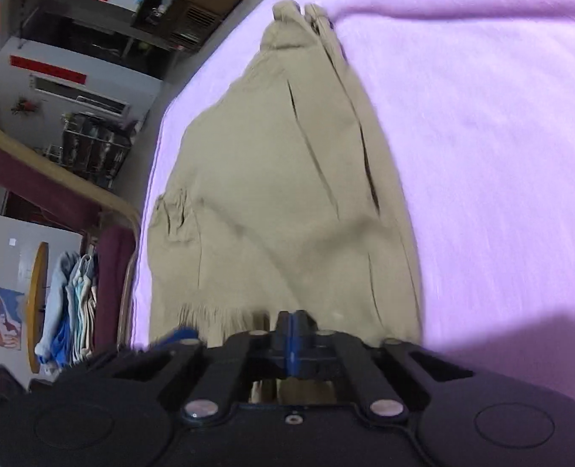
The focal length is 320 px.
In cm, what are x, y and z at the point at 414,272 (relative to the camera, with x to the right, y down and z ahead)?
(4.7, 1.4, 11.0)

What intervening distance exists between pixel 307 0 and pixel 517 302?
26.9 cm

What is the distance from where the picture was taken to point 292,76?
0.200 meters

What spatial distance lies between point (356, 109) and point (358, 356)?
122 mm

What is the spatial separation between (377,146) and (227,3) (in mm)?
2273

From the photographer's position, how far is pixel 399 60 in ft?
0.438

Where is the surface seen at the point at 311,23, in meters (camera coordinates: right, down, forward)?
(0.017, -0.162, 0.204)

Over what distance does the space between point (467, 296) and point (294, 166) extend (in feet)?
0.387

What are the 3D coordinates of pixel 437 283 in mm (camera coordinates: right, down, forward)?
(53, 18, 102)

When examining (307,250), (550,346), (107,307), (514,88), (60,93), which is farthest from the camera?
(60,93)

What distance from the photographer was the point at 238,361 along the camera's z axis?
0.254 ft

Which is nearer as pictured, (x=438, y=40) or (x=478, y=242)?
(x=478, y=242)

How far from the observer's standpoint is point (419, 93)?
0.400 ft

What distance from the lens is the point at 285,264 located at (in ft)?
0.502

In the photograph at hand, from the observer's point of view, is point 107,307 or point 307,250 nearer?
point 307,250

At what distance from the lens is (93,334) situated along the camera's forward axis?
1.621 ft

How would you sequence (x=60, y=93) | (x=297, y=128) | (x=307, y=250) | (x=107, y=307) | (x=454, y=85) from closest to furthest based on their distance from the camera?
(x=454, y=85), (x=307, y=250), (x=297, y=128), (x=107, y=307), (x=60, y=93)

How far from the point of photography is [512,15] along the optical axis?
0.083 metres

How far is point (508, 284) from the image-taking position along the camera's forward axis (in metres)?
0.081

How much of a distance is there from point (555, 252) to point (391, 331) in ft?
0.200

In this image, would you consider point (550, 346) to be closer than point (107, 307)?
Yes

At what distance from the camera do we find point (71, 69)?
255.9 centimetres
